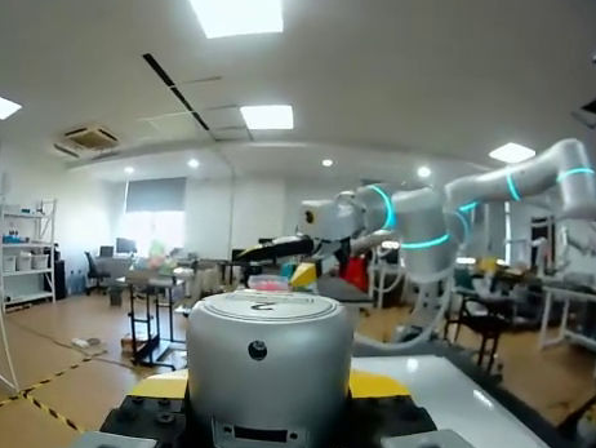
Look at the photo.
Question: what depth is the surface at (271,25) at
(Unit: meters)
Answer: ~1.60 m

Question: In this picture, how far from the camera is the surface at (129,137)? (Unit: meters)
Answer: ~3.41 m

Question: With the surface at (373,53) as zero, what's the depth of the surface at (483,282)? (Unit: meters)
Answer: ~1.64 m

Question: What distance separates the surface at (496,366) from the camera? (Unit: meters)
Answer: ~1.76 m

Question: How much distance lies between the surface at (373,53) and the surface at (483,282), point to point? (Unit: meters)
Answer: ~3.65 m

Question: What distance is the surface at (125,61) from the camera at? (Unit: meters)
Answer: ~1.77 m

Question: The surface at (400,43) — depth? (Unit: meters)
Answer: ~1.74 m

